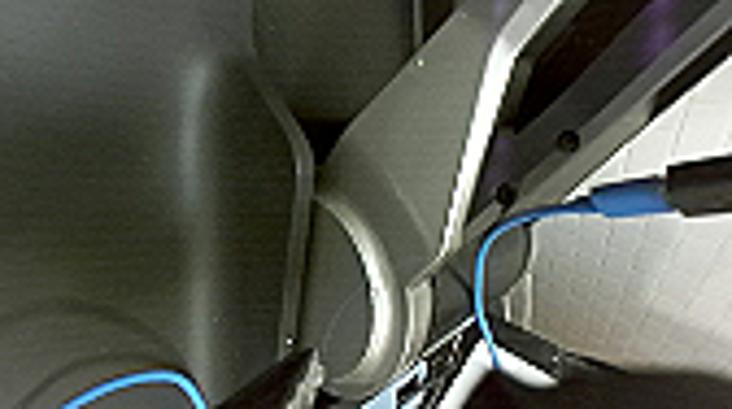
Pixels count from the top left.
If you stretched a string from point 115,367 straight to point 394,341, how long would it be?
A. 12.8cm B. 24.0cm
A
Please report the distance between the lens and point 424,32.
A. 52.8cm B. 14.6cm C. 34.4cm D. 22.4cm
C
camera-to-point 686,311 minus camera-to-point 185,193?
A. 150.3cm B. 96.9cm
B
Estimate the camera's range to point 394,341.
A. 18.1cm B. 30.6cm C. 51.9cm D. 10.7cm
A
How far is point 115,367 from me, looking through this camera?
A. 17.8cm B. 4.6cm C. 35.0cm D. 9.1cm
A
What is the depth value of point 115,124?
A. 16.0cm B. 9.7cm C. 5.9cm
A
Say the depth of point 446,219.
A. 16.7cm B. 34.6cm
A
